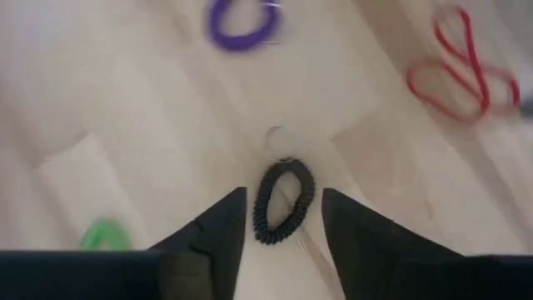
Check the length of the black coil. Roughly 6.0cm.
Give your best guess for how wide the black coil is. Close to 3.5cm.
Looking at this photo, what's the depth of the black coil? It's about 18.3cm away.
